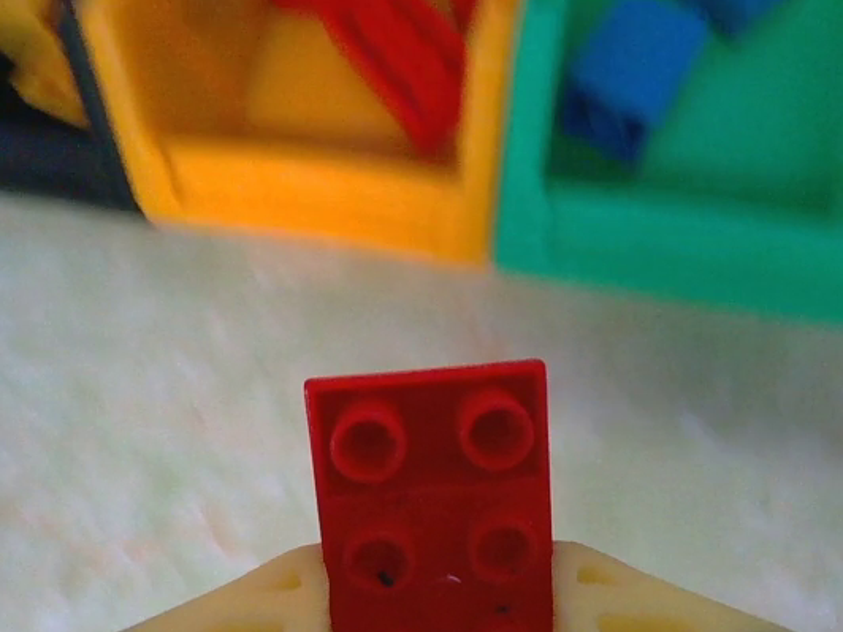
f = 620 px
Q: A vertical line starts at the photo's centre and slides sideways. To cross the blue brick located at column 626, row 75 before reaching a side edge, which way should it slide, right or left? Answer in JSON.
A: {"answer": "right"}
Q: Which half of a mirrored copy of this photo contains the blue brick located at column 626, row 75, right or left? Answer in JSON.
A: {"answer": "left"}
